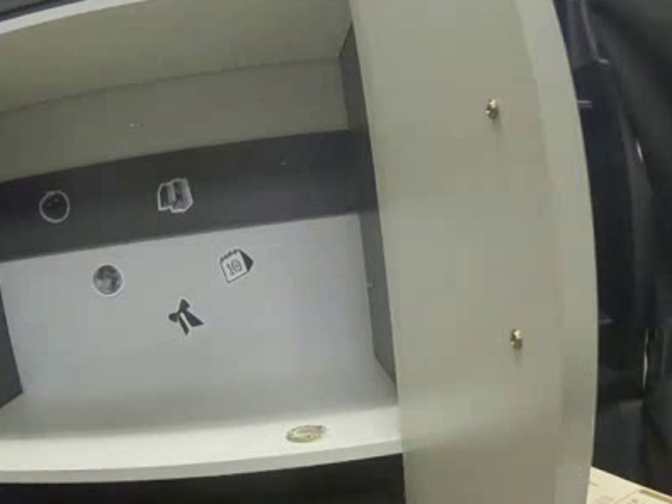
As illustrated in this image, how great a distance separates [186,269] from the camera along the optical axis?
67.9cm

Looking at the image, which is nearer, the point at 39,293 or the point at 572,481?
the point at 572,481

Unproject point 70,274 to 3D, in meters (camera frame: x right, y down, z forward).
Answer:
(-0.350, 0.028, 0.657)

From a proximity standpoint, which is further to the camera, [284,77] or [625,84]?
[625,84]

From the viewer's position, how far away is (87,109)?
652mm

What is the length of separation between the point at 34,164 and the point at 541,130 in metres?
0.684

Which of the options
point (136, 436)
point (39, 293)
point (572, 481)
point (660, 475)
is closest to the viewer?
point (572, 481)

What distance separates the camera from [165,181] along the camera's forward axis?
2.201 ft

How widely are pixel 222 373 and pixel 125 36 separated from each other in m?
0.483

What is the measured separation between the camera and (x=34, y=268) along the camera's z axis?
25.59 inches

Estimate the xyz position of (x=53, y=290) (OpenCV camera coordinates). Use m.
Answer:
(-0.377, 0.051, 0.656)

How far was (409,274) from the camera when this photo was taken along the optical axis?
1.113ft

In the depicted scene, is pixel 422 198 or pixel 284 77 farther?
pixel 284 77

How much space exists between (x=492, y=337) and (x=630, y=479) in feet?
3.345

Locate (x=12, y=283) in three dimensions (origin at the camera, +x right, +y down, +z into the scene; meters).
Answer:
(-0.441, 0.039, 0.647)

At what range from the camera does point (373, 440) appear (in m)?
0.414

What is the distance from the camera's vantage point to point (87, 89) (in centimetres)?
63.5

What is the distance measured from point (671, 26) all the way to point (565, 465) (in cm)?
98.0

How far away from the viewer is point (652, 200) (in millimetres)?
933

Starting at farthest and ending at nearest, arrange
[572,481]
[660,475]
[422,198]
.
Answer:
[660,475], [422,198], [572,481]

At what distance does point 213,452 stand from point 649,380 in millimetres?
919

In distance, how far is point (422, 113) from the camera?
26.5 cm

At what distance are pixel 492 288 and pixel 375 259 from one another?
1.348ft
